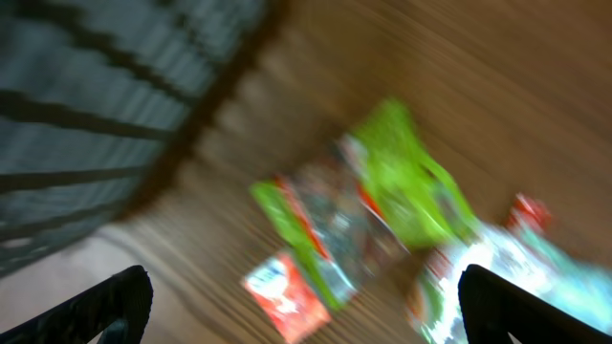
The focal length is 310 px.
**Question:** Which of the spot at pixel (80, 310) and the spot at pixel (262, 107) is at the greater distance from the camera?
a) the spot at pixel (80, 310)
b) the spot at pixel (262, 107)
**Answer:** b)

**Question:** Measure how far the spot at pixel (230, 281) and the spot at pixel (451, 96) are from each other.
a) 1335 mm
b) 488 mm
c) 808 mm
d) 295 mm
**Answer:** d)

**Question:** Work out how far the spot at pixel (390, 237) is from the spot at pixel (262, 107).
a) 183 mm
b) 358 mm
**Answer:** a)

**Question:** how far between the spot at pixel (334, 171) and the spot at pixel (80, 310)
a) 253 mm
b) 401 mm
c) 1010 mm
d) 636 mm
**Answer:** a)

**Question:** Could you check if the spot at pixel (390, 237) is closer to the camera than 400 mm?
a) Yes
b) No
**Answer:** a)

